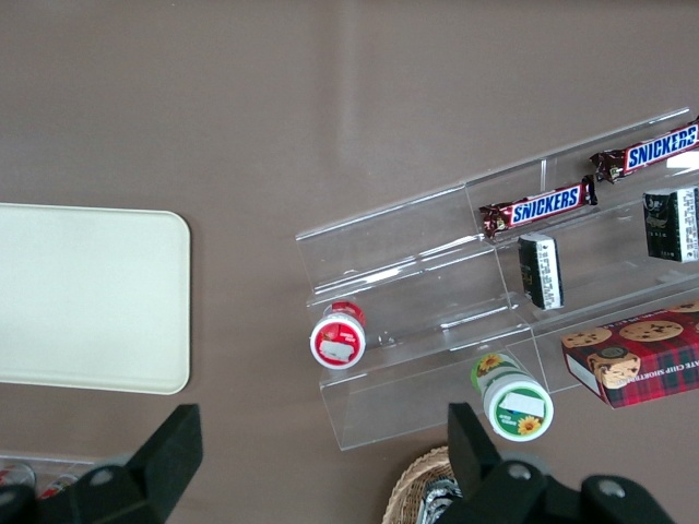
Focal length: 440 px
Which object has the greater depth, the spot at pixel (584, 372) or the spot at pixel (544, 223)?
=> The spot at pixel (544, 223).
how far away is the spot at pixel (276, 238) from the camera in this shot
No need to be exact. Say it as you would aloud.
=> Fifty-nine centimetres.
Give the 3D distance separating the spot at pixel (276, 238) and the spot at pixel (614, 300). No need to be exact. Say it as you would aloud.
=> Forty-four centimetres.
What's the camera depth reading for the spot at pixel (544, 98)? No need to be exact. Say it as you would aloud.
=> Fifty-five centimetres.
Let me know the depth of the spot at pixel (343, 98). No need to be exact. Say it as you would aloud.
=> Fifty-six centimetres.
